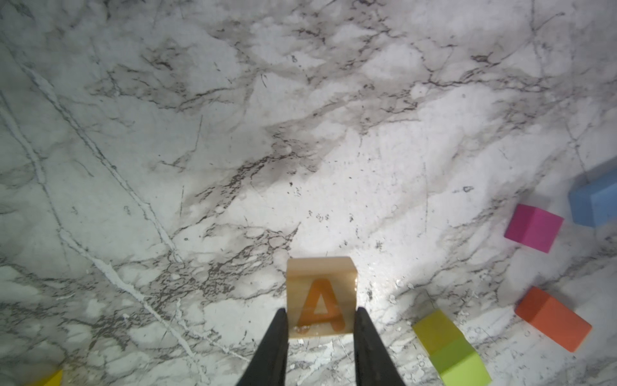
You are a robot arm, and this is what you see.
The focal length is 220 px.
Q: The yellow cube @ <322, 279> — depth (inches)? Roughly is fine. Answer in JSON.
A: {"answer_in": 3}
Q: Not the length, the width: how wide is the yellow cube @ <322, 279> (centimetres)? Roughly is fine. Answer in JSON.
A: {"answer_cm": 3}
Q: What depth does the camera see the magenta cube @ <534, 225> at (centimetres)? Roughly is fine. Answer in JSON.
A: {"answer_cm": 17}
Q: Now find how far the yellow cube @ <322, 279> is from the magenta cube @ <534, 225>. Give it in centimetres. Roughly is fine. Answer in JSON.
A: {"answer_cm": 19}
